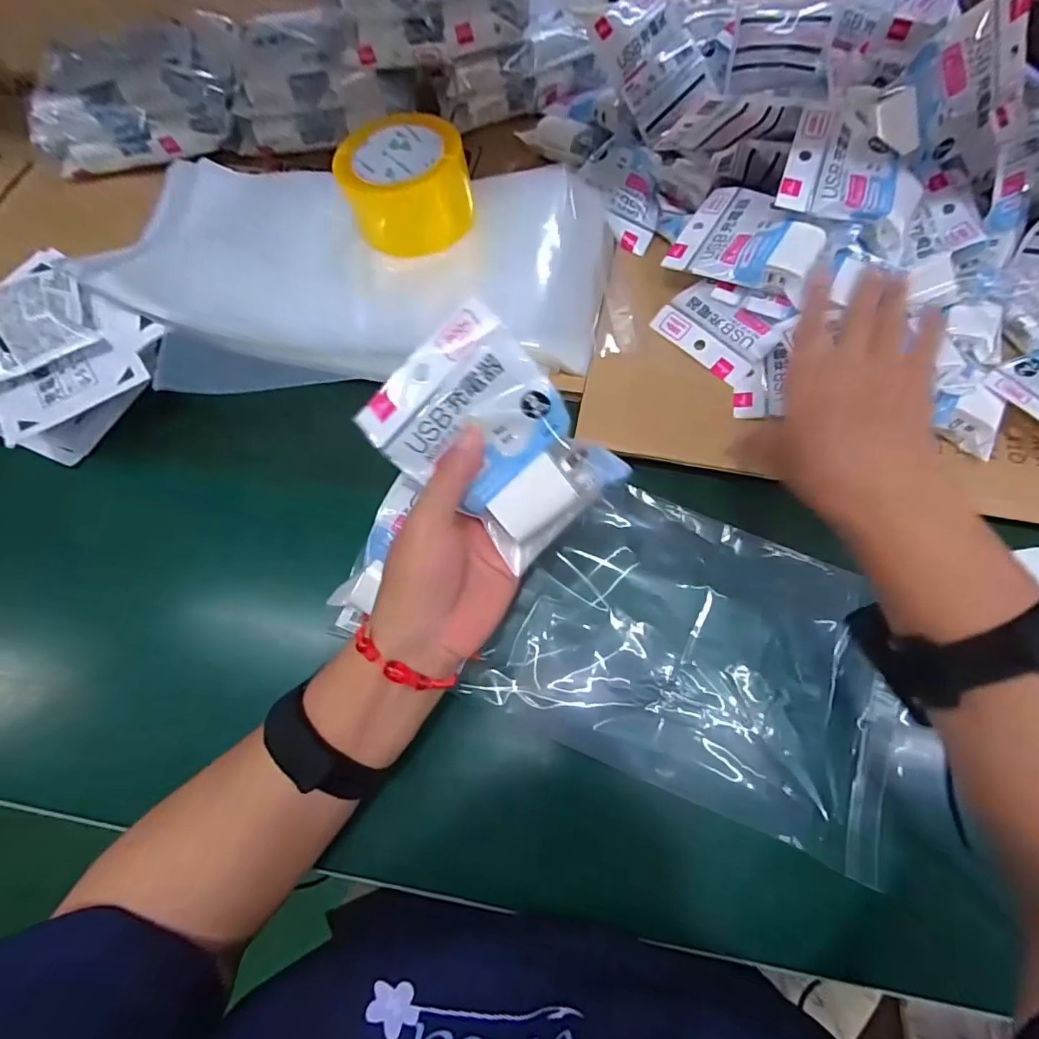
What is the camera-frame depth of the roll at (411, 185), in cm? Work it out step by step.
Edge pixels: (402, 113), (402, 259)
Real size parallel to the image plane ≈ 12.7 cm
Size in pixels = 259 - 113 = 146 px
Focal length ≈ 510 px
Depth = focal length × real size / size in pixels = 510 × 12.7 / 146 = 44.4 cm
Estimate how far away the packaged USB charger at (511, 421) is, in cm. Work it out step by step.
Edge pixels: (409, 355), (570, 525)
Real size parallel to the image plane ≈ 12.9 cm
Size in pixels = √((570 - 409)² + (525 - 355)²) = 234 px
Depth = focal length × real size / size in pixels = 510 × 12.9 / 234 = 28.1 cm
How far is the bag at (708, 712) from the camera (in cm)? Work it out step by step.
Edge pixels: (464, 672), (882, 868)
Real size parallel to the image plane ≈ 32.6 cm
Size in pixels = √((882 - 464)² + (868 - 672)²) = 462 px
Depth = focal length × real size / size in pixels = 510 × 32.6 / 462 = 36.0 cm
